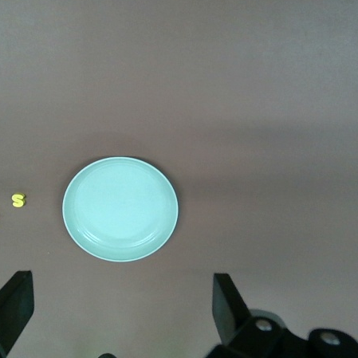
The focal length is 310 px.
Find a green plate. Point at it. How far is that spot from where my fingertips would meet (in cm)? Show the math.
Where the fingertips would meet: pixel (125, 280), depth ≈ 16.4 cm
Green plate: pixel (120, 210), depth ≈ 55.4 cm
Forward = object depth − fingertip depth = 55.4 − 16.4 = 39.0 cm
Right of the fingertips ≈ -3.5 cm
Down from the fingertips ≈ 1.6 cm
Straight-line distance = √(forward² + right² + down²) = √(39.0² + (-3.5)² + 1.6²) = 39.2 cm
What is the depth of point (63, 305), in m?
0.619
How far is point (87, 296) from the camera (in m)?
0.614
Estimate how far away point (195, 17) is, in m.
0.464
